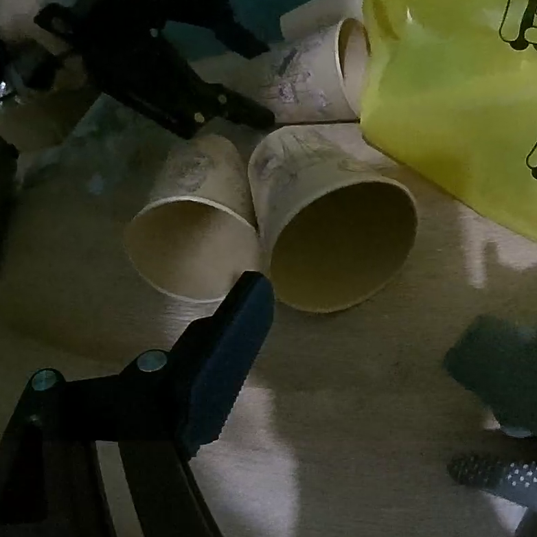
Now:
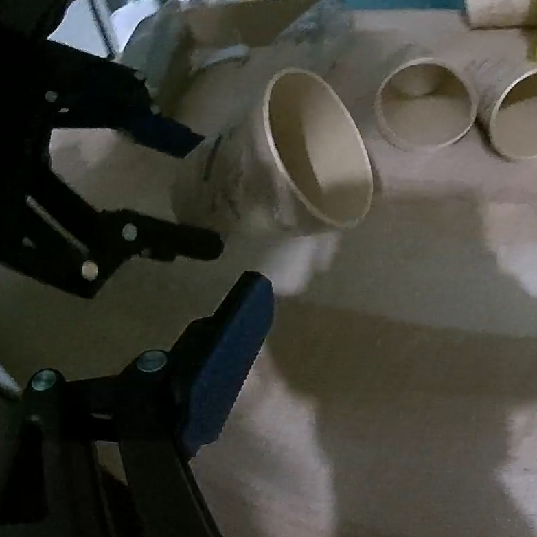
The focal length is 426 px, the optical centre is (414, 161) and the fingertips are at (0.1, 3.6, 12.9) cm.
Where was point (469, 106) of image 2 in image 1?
[258, 236]
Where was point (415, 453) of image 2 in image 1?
out of view
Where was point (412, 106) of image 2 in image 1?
[186, 243]
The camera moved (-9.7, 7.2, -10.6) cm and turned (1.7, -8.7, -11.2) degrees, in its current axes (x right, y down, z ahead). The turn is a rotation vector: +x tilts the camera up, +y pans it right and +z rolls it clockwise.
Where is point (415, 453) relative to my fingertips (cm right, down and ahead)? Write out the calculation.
Same point in image 1: out of view, so can't triangulate
Estimated depth: about 16.1 cm
Right of the camera: about 0.0 cm
Down from the camera: about 13.3 cm
From the fingertips = (right, down, depth) - fingertips = (0.0, 13.3, 16.1) - (0.1, 3.6, 12.9) = (-0.1, 9.7, 3.2) cm
If I closed now, would that point be between the fingertips? no
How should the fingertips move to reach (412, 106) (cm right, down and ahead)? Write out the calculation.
Same point in image 1: (186, 243)
Lens distortion: too large to triangulate
Estimated depth: about 35.8 cm
Right of the camera = (x - centre x) * depth / focal length = (412 - 414) * 35.8 / 426 = -0.2 cm
Down from the camera = (y - centre y) * depth / focal length = (106 - 161) * 35.8 / 426 = -4.6 cm
From the fingertips = (right, down, depth) - fingertips = (-0.2, -4.6, 35.8) - (0.1, 3.6, 12.9) = (-0.3, -8.2, 22.9) cm
If I closed now, would that point be between the fingertips? no
